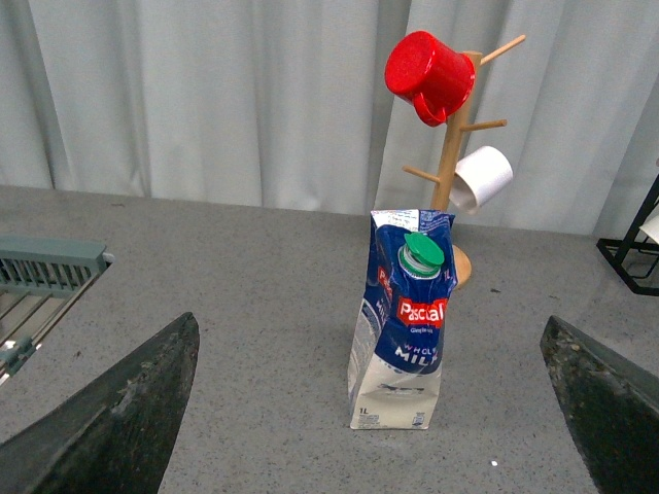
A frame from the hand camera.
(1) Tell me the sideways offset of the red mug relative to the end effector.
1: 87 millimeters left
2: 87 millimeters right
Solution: 2: 87 millimeters right
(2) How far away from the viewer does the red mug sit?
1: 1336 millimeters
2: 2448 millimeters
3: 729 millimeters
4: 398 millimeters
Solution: 4: 398 millimeters
